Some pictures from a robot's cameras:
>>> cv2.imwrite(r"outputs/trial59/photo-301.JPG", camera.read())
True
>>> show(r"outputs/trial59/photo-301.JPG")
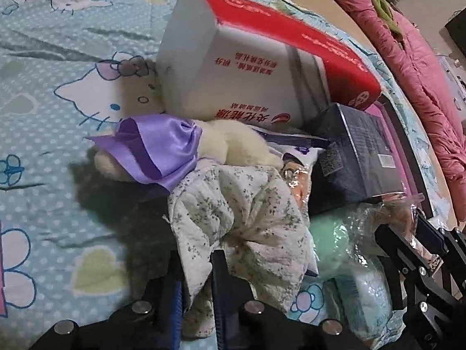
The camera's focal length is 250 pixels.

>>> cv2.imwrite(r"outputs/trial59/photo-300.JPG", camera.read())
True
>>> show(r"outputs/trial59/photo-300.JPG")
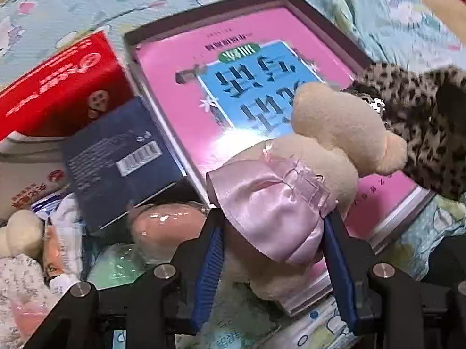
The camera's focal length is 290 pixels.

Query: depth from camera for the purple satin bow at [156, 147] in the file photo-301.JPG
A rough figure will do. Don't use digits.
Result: Four inches.
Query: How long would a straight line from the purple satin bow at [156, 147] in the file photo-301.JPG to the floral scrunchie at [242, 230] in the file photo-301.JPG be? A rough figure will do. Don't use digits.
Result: Two inches.
